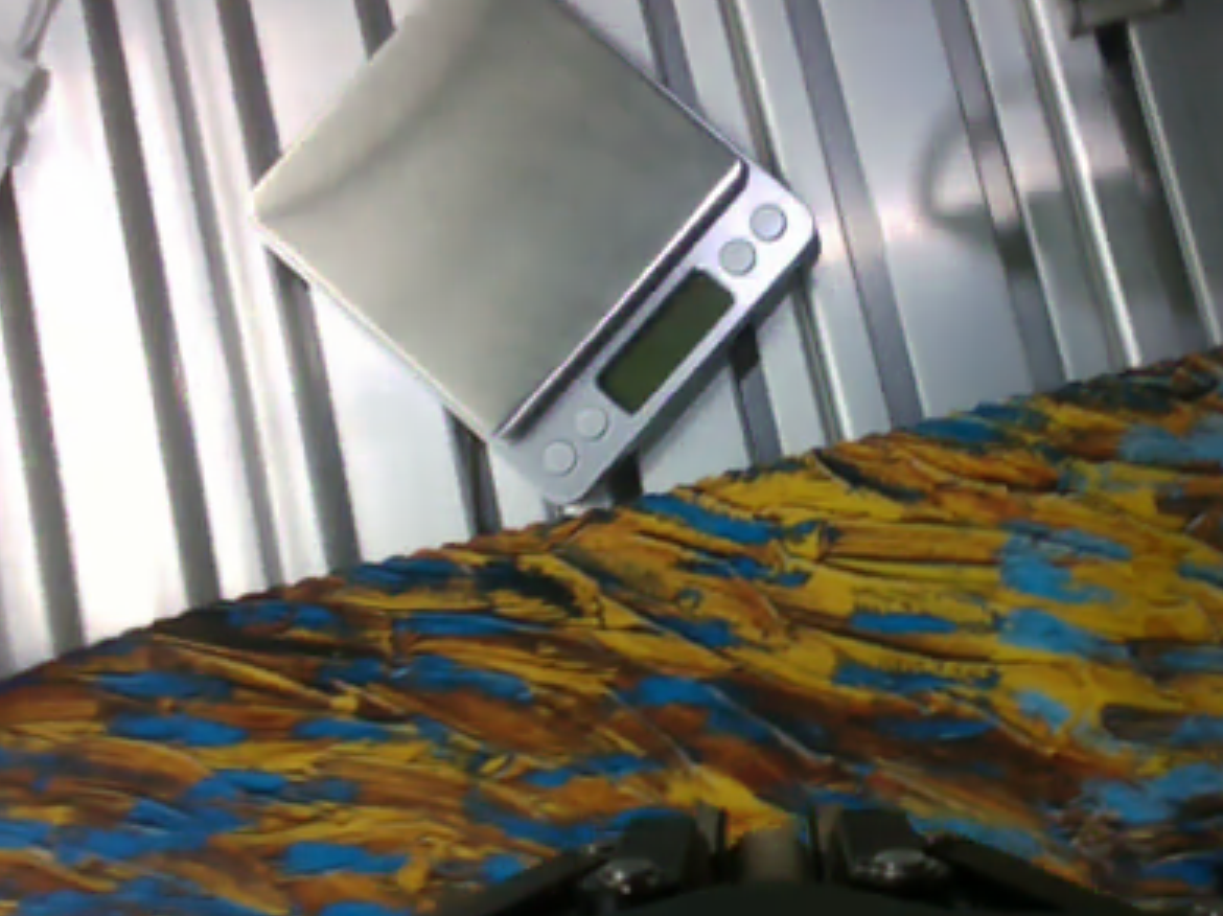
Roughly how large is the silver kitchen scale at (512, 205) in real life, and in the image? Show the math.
True span ≈ 12.3 cm
Edge pixels: (363, 71), (697, 371)
Span in pixels = √((697 - 363)² + (371 - 71)²) = 449 px
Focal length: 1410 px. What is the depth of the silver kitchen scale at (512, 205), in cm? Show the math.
Distance from the camera = focal length · true span / span in pixels = 1410 · 12.3 / 449 = 38.6 cm
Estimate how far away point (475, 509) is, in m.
0.388
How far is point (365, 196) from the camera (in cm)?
38.3
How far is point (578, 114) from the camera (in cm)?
38.2
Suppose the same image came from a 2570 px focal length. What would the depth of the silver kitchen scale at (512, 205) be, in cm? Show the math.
Distance from the camera = focal length · true span / span in pixels = 2570 · 12.3 / 449 = 70.4 cm
